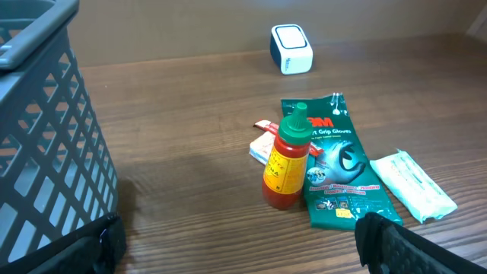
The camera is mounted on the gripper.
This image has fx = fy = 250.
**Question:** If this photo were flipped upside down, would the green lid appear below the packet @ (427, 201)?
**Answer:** yes

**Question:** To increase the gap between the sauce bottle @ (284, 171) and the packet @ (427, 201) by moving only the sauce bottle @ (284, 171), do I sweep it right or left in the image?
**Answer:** left

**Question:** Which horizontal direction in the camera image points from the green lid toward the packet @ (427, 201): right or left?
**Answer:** right

